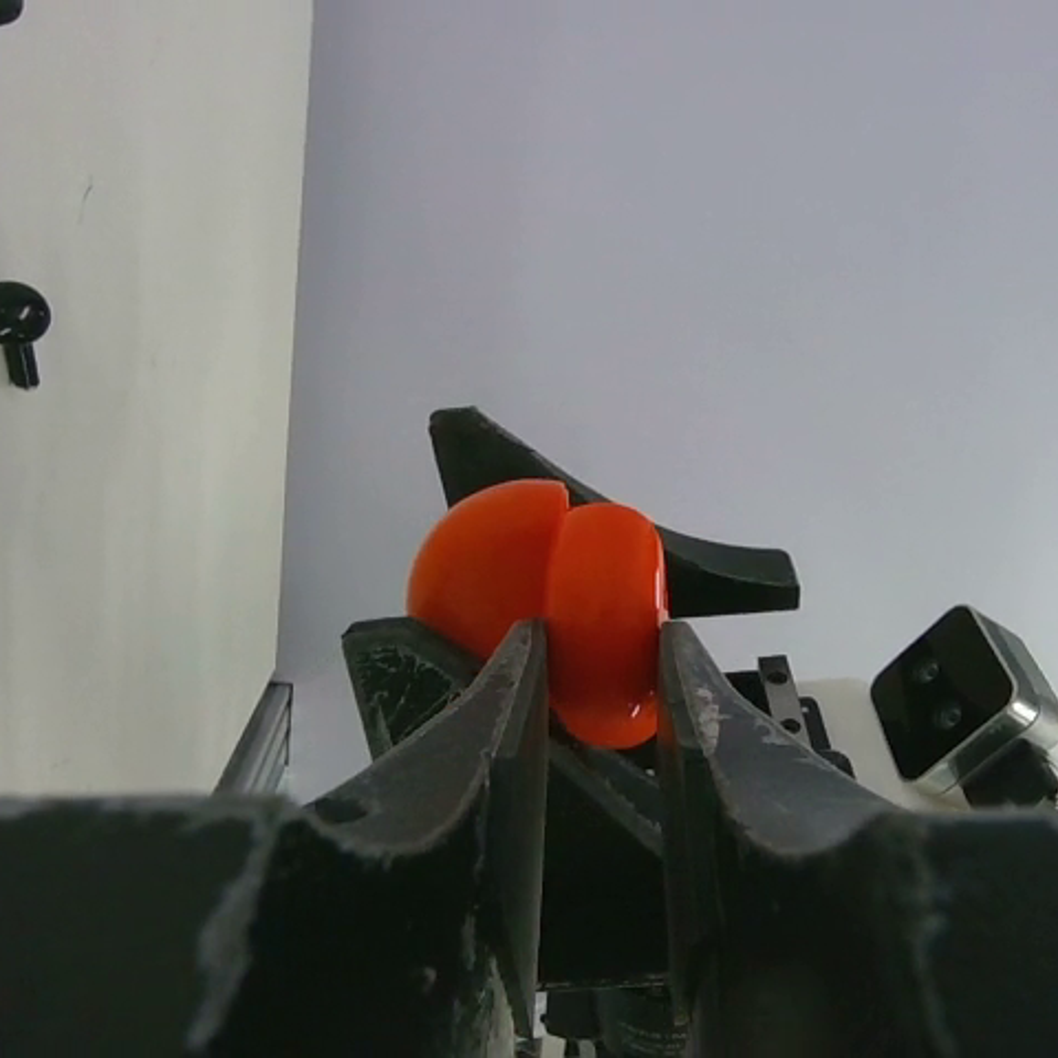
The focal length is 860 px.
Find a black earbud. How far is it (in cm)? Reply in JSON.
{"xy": [12, 314], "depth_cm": 20.3}
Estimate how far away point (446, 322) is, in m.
0.69
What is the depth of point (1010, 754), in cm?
21.8
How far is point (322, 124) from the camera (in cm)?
64.2
